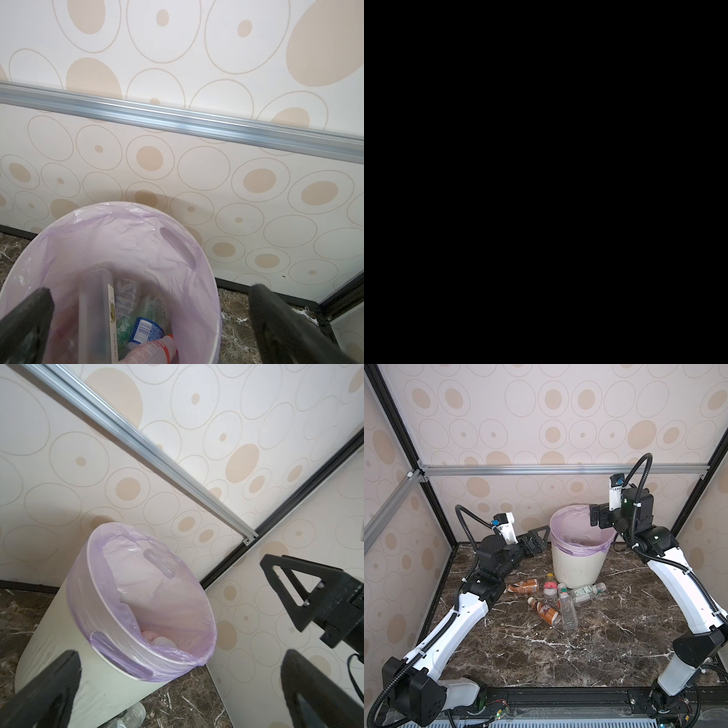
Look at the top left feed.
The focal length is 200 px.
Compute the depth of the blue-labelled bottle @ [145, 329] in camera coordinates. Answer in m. About 0.365 metres from the camera.
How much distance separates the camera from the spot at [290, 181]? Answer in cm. Approximately 42.7 centimetres.
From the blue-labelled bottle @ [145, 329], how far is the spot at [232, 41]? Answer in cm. About 45.9 centimetres apart.
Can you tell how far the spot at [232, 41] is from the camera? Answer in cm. Roughly 29.6 centimetres from the viewpoint.
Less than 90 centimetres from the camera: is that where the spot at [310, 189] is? yes
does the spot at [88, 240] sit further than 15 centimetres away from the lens yes
